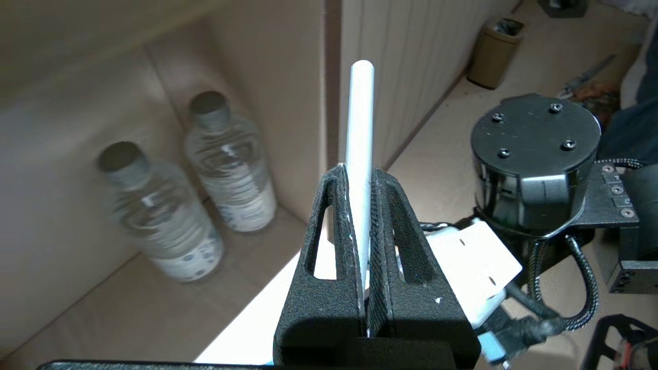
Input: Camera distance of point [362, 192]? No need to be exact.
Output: 12 centimeters
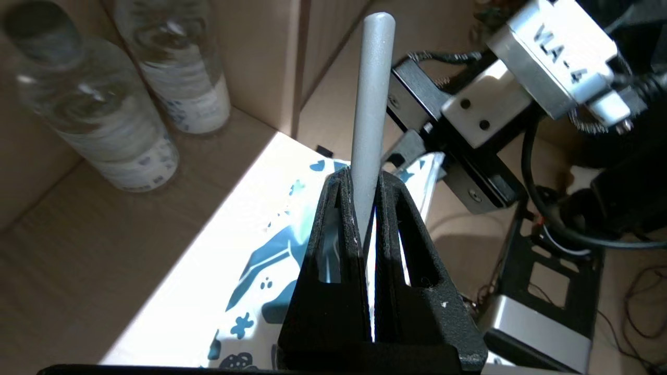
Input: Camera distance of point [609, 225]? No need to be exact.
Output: 45 centimeters
